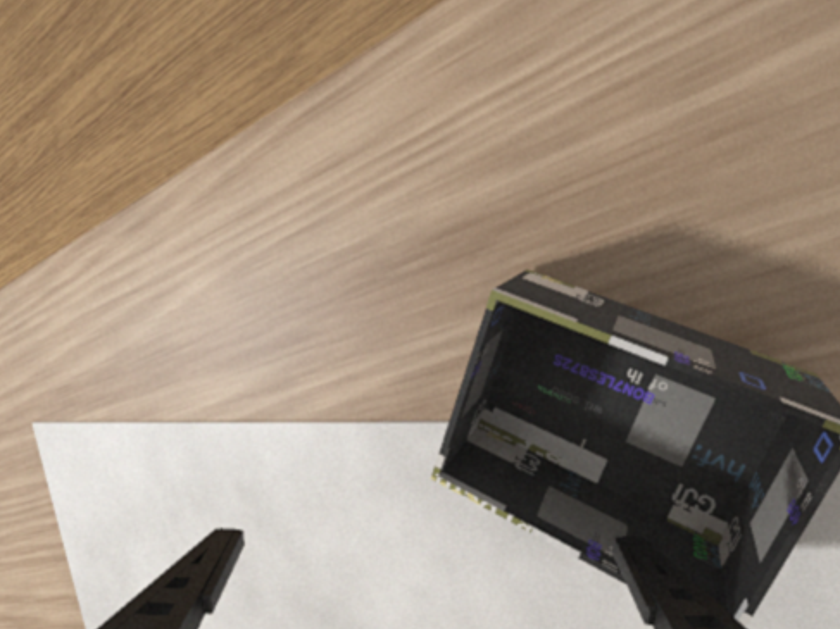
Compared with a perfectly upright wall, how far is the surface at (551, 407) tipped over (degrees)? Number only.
90
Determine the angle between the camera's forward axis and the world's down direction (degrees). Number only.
28
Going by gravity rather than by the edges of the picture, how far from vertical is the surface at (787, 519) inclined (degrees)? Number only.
1
